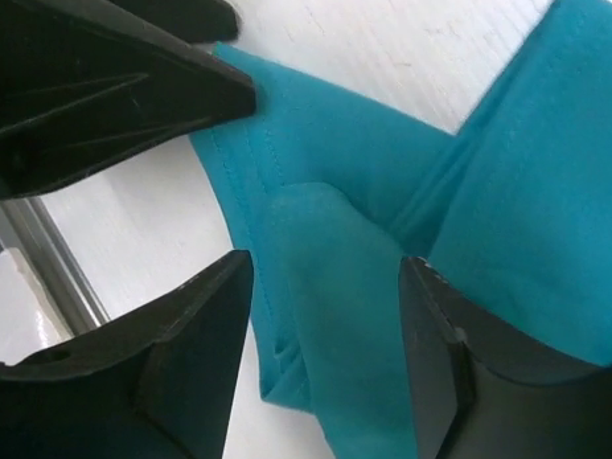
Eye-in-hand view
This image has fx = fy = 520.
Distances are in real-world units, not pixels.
Next, the distance between the spot at pixel (x=562, y=33) and the spot at pixel (x=567, y=292). -> The direct distance between the spot at pixel (x=562, y=33) and the spot at pixel (x=567, y=292) works out to 3.2 in.
Which one is less deep in the scene, the spot at pixel (x=11, y=296) or the spot at pixel (x=422, y=111)? -> Between the spot at pixel (x=11, y=296) and the spot at pixel (x=422, y=111), the one closer to the camera is the spot at pixel (x=422, y=111).
Quick check: how far is the spot at pixel (x=11, y=296) from the spot at pixel (x=356, y=68)? -> Measured point to point, the spot at pixel (x=11, y=296) and the spot at pixel (x=356, y=68) are 9.1 in apart.
Which object has the greater depth, the spot at pixel (x=567, y=292) or the spot at pixel (x=272, y=45)? -> As for the spot at pixel (x=567, y=292) and the spot at pixel (x=272, y=45), the farther away is the spot at pixel (x=272, y=45).
